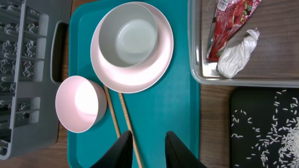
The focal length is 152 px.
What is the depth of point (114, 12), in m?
0.291
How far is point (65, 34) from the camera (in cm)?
38.8
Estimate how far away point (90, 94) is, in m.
0.358
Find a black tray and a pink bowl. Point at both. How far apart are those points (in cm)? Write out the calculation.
Black tray: at (247, 107), depth: about 25.2 cm
Pink bowl: at (80, 102), depth: about 36.6 cm
Gap across the image: about 33.1 cm
Depth gap = 36.6 - 25.2 = 11.4 cm
Total distance = sqrt(gap across the image^2 + depth gap^2) = sqrt(33.1^2 + 11.4^2) = 35.0 cm
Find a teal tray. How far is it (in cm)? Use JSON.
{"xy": [182, 122], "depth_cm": 28.8}
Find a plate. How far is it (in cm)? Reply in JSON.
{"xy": [140, 80], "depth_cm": 31.3}
